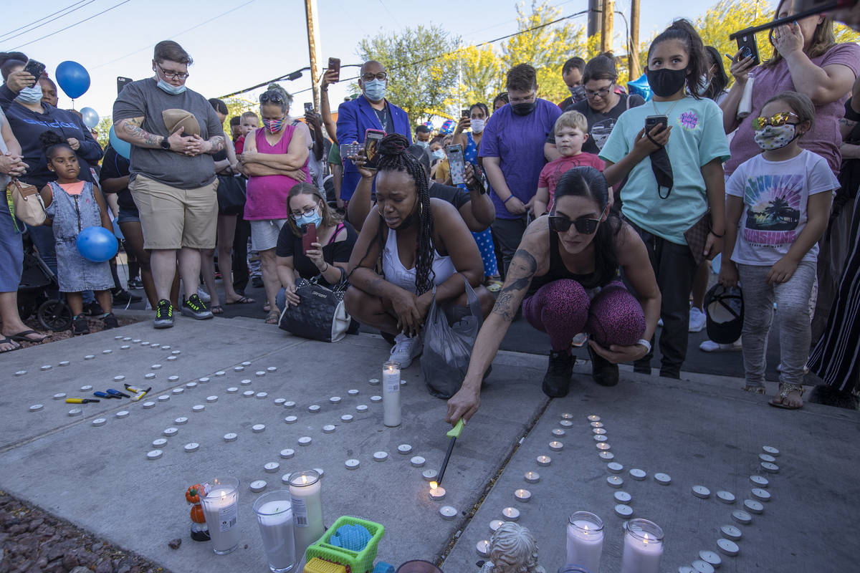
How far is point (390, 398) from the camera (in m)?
2.44
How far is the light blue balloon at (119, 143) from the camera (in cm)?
544.9
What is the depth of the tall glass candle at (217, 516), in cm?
160.2
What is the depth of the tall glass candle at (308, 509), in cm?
157.7
